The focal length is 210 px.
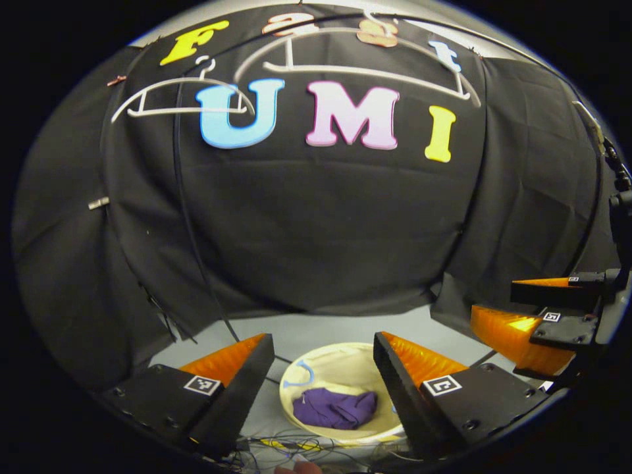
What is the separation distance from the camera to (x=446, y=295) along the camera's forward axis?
0.95 m

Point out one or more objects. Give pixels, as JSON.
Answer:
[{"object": "cream laundry hamper", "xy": [324, 368]}, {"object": "purple clothes", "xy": [334, 408]}]

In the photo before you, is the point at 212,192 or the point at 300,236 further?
the point at 300,236

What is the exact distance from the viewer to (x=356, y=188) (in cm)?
72.2

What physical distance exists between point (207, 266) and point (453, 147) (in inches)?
47.71

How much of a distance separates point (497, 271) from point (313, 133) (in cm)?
109.4

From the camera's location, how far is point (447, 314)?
91.9 cm

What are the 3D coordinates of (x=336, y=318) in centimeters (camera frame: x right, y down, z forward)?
(10.9, 49.8, 105.5)

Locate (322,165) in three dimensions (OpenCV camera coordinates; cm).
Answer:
(2.2, -27.9, 68.7)

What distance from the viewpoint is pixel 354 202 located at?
749 millimetres

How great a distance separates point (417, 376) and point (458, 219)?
40.99 inches

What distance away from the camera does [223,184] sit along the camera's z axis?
67.1cm

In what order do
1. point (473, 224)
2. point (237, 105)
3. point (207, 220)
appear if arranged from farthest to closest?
point (473, 224), point (207, 220), point (237, 105)

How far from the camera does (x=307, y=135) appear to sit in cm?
63.4

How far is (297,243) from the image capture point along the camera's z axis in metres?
0.82

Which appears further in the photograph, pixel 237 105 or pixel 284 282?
pixel 284 282

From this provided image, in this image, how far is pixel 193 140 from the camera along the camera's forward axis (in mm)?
574

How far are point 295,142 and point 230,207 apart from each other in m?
0.34
